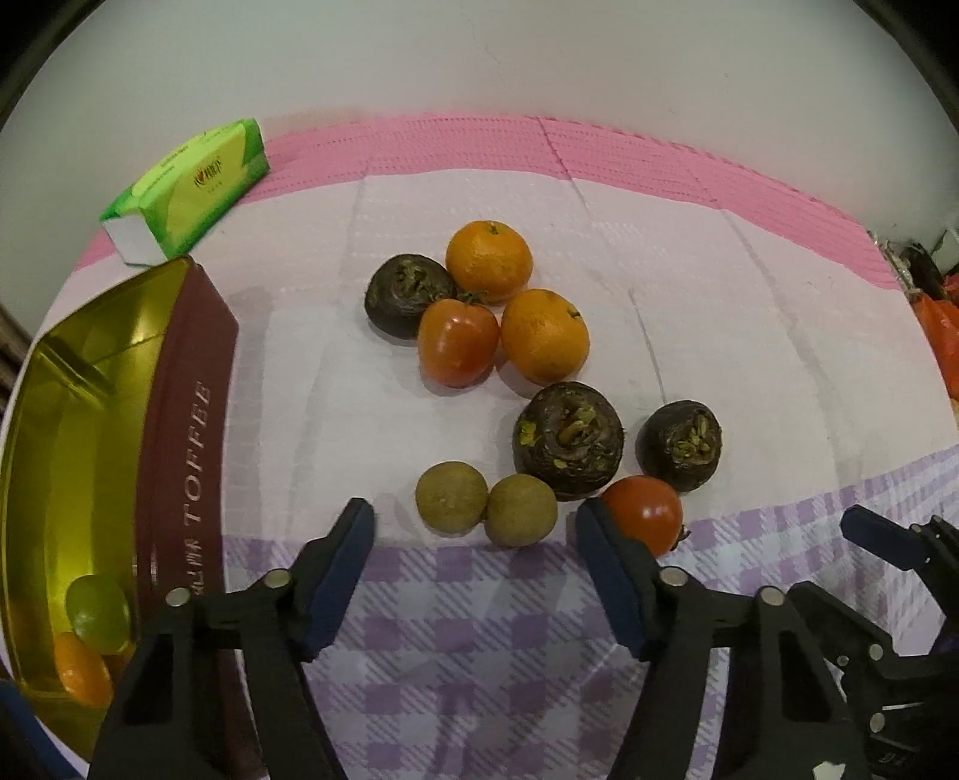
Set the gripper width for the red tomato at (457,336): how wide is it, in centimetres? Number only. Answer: 3.0
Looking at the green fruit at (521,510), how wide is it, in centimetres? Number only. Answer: 2.3
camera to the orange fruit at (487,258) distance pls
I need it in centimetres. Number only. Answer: 14.8
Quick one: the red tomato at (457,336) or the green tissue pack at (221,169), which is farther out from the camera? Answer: green tissue pack
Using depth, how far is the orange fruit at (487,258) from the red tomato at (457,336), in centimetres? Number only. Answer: 4.3
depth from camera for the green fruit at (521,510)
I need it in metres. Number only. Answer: 0.109
